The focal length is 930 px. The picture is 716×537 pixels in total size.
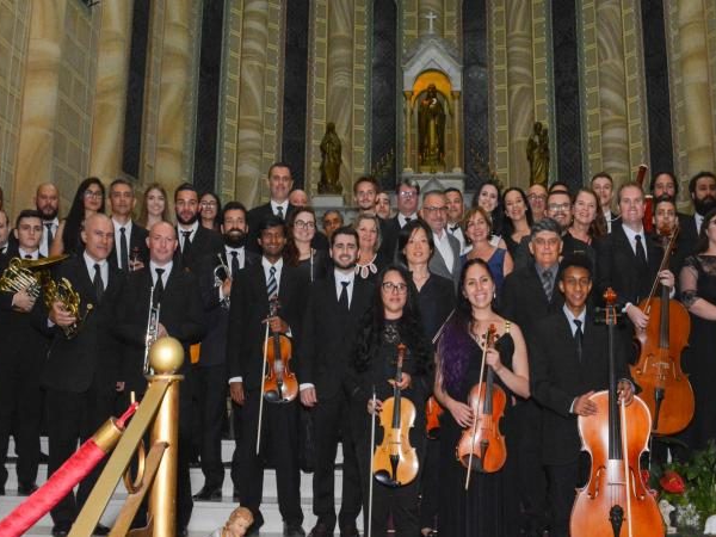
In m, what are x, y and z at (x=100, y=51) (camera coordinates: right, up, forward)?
(-3.14, 2.65, 11.43)

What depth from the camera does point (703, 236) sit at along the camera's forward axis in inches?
240

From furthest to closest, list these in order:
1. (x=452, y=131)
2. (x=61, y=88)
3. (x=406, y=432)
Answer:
(x=452, y=131), (x=61, y=88), (x=406, y=432)

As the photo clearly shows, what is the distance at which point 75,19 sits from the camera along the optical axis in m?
10.7

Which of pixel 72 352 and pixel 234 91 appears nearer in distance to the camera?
pixel 72 352

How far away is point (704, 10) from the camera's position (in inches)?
504

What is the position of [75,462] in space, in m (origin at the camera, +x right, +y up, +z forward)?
(-0.65, -0.44, 2.14)

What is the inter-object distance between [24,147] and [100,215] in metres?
4.25

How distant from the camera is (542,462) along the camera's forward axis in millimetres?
4932

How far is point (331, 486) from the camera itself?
17.2 ft

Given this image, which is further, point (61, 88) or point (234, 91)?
point (234, 91)

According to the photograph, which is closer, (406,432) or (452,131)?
(406,432)

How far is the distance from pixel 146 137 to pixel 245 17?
3.66 m

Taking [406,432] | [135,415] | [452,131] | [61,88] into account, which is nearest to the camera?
[135,415]

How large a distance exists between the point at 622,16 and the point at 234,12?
6436mm

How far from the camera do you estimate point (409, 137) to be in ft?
49.7

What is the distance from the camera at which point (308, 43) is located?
1667 cm

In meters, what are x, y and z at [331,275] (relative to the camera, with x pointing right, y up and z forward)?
(-0.17, -0.04, 6.03)

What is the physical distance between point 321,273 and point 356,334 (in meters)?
1.00

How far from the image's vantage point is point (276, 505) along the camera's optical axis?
563 centimetres

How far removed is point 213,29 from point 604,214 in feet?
32.5

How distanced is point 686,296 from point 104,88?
793 cm

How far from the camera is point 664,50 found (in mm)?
14105
